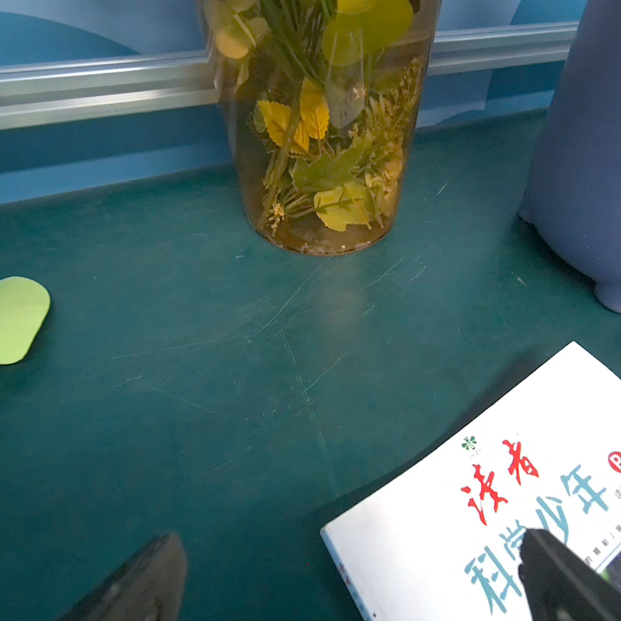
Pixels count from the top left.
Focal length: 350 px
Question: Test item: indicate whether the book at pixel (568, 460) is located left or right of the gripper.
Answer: Right.

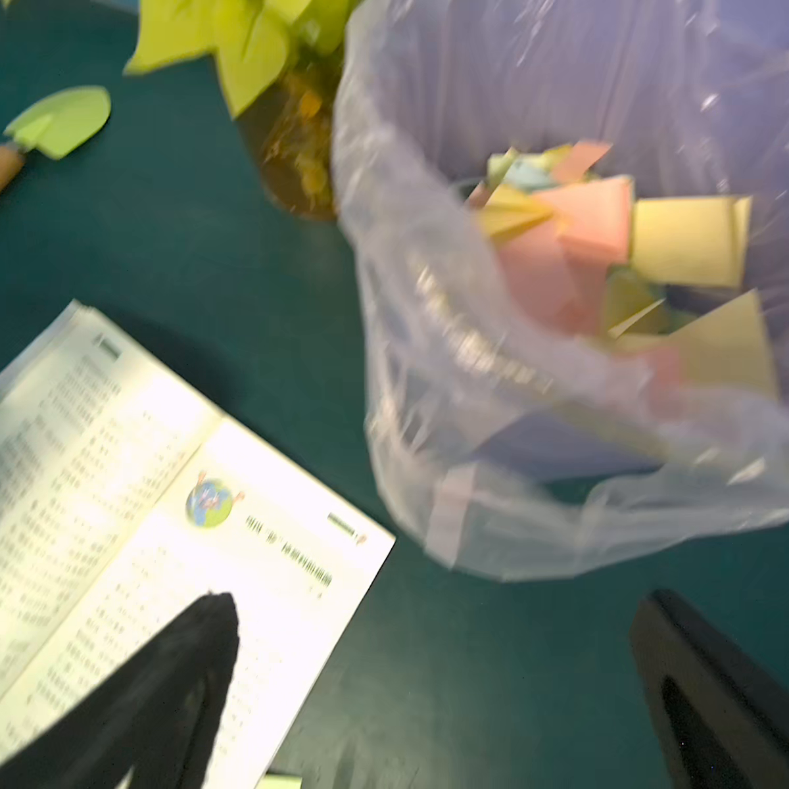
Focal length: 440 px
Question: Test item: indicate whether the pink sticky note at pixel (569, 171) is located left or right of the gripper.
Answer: Right.

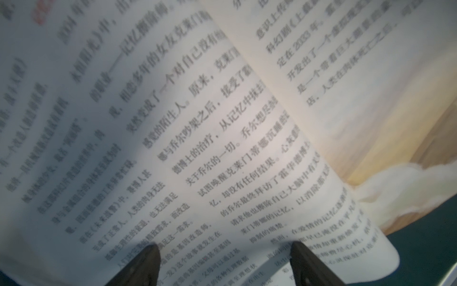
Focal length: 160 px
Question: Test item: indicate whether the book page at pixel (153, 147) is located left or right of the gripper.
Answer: Left.

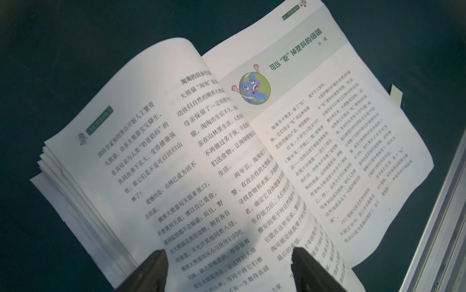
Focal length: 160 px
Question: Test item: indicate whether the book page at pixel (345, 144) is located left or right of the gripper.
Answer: Right.

